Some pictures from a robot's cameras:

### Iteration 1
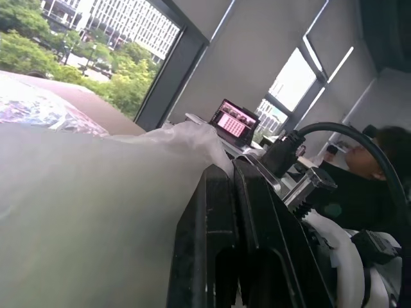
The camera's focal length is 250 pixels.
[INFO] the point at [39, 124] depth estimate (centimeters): 34
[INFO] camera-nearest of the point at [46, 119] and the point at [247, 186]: point at [247, 186]
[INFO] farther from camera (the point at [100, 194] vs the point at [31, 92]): point at [31, 92]
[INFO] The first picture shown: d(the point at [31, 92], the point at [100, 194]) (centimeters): 41

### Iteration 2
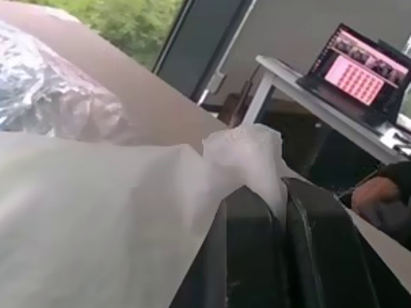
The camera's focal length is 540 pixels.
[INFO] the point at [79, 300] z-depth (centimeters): 8
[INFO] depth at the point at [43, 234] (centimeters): 9

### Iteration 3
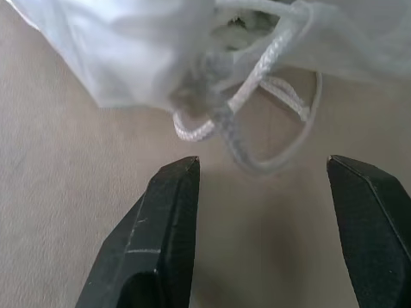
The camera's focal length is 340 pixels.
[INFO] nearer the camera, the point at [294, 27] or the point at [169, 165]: point at [294, 27]
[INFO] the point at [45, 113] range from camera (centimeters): 11
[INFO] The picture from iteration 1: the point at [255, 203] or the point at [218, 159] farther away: point at [218, 159]
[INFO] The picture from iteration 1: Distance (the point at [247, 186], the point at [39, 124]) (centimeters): 36
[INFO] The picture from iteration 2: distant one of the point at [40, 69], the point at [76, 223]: point at [40, 69]
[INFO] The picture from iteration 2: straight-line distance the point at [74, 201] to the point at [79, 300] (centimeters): 2
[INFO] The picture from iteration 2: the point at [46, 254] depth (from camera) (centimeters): 9
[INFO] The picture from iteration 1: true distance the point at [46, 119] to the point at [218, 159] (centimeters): 36
